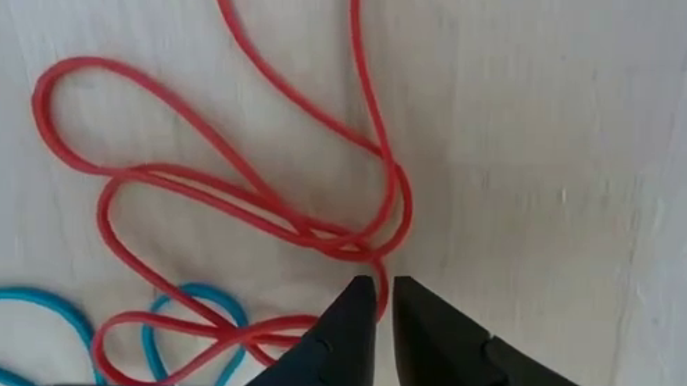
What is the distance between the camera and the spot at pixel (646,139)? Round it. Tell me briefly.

About 10 centimeters from the camera.

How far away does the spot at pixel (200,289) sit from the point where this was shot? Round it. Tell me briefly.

Maybe 11 centimeters.

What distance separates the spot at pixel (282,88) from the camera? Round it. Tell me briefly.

The camera is 10 centimeters from the spot at pixel (282,88).

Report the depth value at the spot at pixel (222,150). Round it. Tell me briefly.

Looks like 10 centimeters.

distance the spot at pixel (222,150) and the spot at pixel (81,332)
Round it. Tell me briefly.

approx 6 centimeters

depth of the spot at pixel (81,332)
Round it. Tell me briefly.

11 centimeters.

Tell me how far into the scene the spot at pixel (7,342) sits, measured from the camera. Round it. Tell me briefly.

Roughly 12 centimeters.

